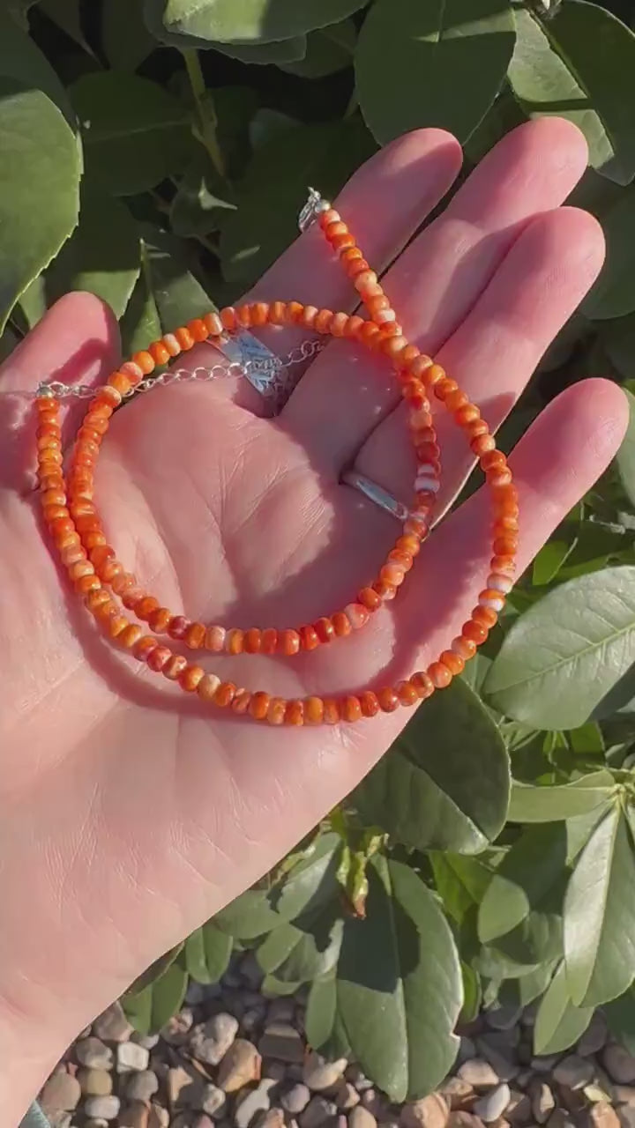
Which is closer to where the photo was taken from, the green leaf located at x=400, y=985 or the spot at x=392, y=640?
spot at x=392, y=640

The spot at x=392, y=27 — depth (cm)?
45.4

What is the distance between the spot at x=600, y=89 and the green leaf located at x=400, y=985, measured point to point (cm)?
30.1

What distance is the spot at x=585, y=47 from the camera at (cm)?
47.0

